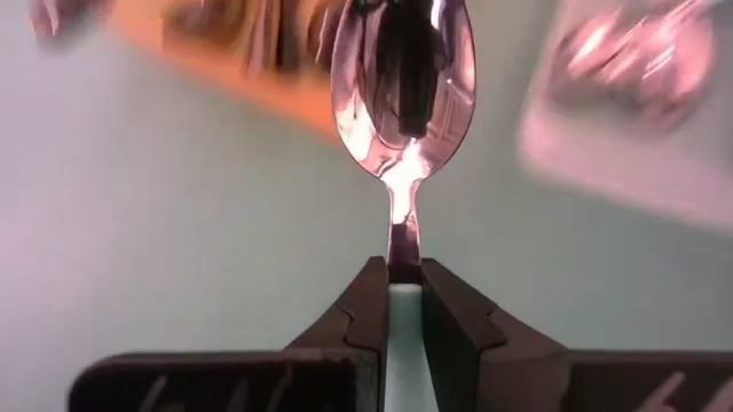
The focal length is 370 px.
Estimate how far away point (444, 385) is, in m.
0.080
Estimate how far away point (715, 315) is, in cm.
18.1
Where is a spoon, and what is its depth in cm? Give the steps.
Pixel: (403, 73)
Edges: (343, 141), (460, 141)
Size in pixels = 460 - 343 = 117 px
True size ≈ 3.6 cm
Depth = focal length * true size / size in pixels = 370 * 3.6 / 117 = 11.4 cm
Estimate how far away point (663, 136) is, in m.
0.195
